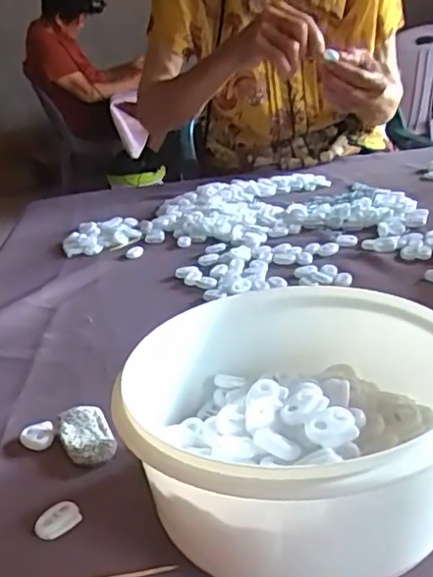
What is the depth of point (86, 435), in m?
0.35
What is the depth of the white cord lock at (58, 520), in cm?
30.5
